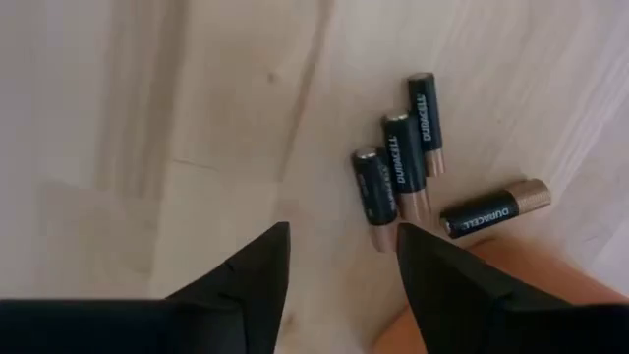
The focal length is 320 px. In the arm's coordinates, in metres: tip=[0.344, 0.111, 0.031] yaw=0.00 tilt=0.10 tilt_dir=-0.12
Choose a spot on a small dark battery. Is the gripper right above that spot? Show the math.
Small dark battery: at (371, 173)
Spot straight below the gripper: (331, 189)
Offset right in the picture ≈ 0.016 m
Offset up in the picture ≈ 0.010 m
Picture right, in the arm's axes = (cos(yaw), sin(yaw)) = (cos(0.00), sin(0.00)) = (1.000, 0.000)
Picture up, in the arm's axes = (-sin(yaw), cos(yaw)) = (0.000, 1.000)
Move = offset right · picture right + offset up · picture up = 0.016 · (1.000, 0.000) + 0.010 · (0.000, 1.000) = (0.016, 0.010) m
Goal = tip + move = (0.344, 0.111) + (0.016, 0.010) = (0.360, 0.121) m
Distance to move = √(0.016² + 0.010²) = 0.019 m
Lined up (within 0.02 m)? 0.019 < 0.02, so yes
